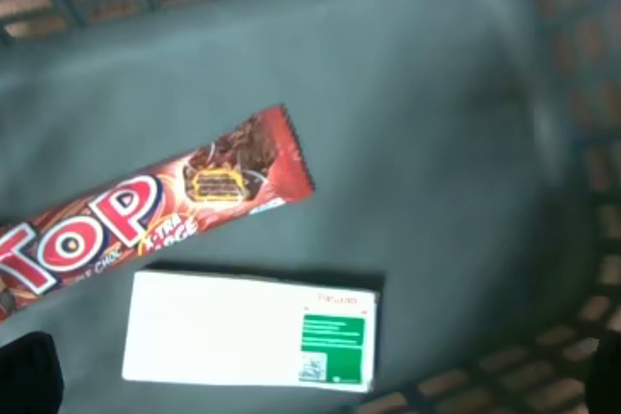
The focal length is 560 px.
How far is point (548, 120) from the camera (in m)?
0.335
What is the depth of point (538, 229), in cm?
32.8
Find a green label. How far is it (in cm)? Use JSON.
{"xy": [333, 336], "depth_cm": 28.4}
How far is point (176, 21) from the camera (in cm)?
30.0
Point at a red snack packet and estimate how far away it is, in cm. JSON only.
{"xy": [241, 176], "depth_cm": 29.1}
